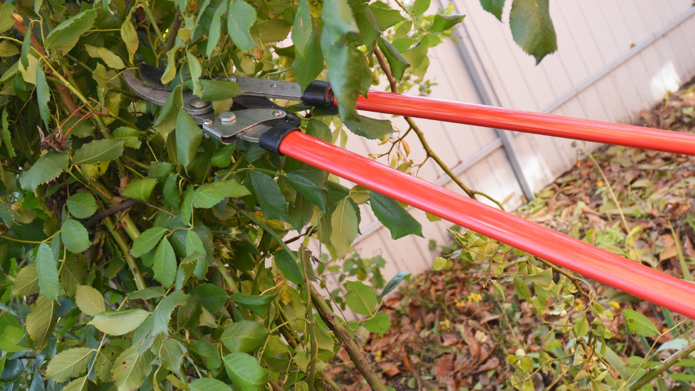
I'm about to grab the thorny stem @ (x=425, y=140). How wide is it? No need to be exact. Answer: about 8 mm
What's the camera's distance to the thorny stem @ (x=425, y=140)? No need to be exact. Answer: about 755 mm
